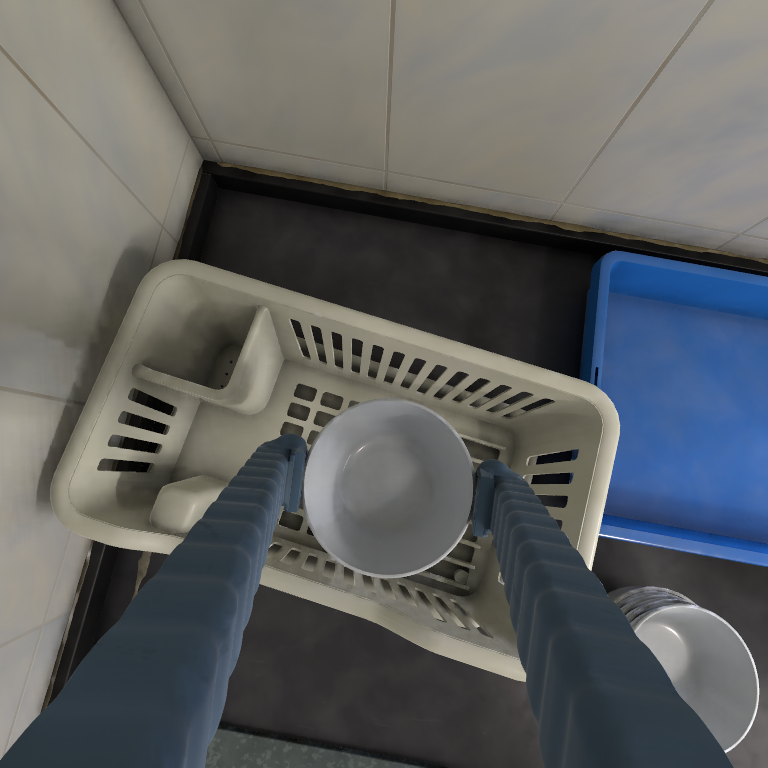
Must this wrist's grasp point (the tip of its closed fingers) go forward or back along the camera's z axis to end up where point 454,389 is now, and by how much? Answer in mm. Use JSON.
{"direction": "forward", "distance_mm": 133}

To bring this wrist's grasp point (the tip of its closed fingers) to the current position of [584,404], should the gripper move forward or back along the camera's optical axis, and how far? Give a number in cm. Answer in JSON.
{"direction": "forward", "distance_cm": 8.0}

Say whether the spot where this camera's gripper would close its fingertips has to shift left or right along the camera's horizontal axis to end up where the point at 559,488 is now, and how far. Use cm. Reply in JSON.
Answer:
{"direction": "right", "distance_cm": 16.0}

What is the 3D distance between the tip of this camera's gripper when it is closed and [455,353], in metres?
0.137

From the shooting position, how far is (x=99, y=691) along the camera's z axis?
0.066m

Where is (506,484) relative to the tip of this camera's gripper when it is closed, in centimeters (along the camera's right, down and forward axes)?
(7.1, -0.8, -4.0)

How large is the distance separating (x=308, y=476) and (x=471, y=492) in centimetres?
11.2

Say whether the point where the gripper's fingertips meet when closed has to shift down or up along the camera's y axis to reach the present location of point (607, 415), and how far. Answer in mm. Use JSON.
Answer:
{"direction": "up", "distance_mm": 41}

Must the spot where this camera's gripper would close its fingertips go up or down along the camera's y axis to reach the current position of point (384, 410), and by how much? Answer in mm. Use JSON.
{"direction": "up", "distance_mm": 49}

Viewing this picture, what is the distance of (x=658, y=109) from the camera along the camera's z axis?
0.346 meters

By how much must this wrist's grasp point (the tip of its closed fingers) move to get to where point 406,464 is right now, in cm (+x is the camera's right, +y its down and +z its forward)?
(1.4, -0.6, 3.3)

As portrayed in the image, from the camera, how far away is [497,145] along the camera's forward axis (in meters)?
0.413

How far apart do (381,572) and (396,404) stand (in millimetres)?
113

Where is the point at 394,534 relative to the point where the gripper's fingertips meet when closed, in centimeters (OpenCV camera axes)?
(0.4, 4.4, 1.7)

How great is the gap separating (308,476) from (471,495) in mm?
113

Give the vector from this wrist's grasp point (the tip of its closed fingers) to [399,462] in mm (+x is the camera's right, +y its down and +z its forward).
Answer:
(9, -7, 33)

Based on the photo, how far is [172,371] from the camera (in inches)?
16.64

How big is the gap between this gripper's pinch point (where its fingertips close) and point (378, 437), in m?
0.044

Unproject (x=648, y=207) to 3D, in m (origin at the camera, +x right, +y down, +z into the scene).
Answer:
(0.291, -0.194, 0.460)

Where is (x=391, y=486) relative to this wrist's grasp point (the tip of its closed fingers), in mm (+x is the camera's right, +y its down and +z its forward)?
(2, 11, 30)
